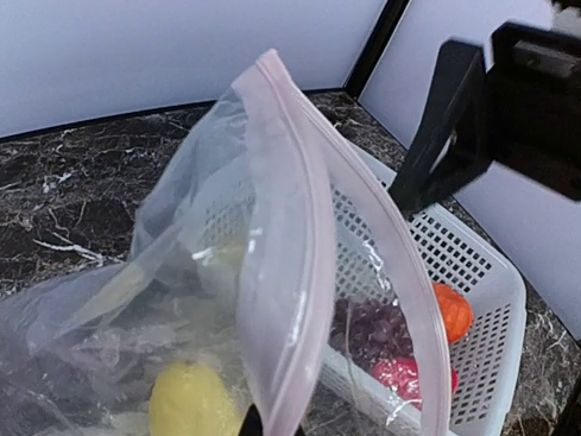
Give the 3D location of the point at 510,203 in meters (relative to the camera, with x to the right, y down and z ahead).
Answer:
(0.416, -0.023, 0.696)

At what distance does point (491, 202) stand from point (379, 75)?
360 millimetres

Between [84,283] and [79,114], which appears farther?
[79,114]

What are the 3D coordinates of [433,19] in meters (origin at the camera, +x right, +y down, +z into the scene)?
(0.287, -0.386, 0.706)

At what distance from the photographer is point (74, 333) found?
0.312 m

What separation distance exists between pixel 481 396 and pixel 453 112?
312mm

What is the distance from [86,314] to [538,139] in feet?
1.188

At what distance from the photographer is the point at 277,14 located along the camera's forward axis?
0.606 m

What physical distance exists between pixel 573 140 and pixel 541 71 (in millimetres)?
33

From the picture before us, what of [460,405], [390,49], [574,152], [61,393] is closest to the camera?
[574,152]

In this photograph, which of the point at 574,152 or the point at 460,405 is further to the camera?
the point at 460,405

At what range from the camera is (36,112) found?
46.4 cm

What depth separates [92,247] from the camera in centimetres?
39.1

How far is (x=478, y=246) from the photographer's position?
45.9 centimetres

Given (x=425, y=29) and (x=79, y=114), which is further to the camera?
(x=425, y=29)

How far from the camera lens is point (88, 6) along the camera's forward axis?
407mm

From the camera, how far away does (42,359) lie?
285 millimetres

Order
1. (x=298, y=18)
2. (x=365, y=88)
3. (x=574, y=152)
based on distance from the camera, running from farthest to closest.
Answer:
(x=365, y=88)
(x=298, y=18)
(x=574, y=152)

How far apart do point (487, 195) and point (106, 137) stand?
67.2 centimetres

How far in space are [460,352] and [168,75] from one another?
1.803 feet

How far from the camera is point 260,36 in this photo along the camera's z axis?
62.1cm

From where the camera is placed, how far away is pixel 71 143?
18.53 inches

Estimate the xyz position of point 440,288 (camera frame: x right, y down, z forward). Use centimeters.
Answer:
(17.2, 8.0, 44.3)
